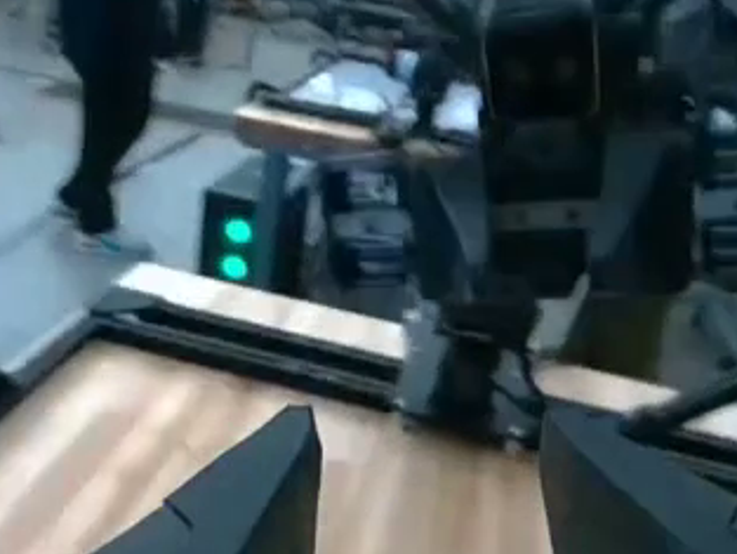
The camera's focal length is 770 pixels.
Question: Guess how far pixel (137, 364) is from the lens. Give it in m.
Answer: ~0.725 m.

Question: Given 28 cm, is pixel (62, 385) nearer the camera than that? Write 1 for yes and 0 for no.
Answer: 0

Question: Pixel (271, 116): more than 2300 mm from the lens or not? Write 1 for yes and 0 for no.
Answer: 0

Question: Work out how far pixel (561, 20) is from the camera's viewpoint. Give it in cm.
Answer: ~28.2 cm.

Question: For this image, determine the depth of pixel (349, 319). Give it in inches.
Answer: ~33.6 in.

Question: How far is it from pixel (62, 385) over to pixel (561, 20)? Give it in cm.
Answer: ~55.3 cm.

